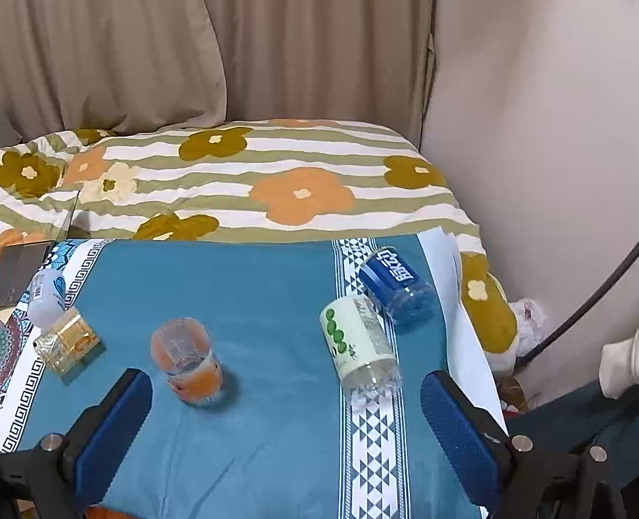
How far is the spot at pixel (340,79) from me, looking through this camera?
Approximately 132.7 centimetres
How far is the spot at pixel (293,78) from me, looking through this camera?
Approximately 130.7 centimetres
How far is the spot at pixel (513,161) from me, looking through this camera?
Approximately 82.8 centimetres
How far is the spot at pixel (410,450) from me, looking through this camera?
Approximately 28.5 centimetres
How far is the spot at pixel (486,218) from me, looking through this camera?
Approximately 100.5 centimetres
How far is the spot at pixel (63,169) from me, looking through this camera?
Approximately 103.1 centimetres
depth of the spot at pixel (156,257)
Approximately 46.1 centimetres
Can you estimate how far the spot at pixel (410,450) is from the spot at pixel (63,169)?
Approximately 153.0 centimetres
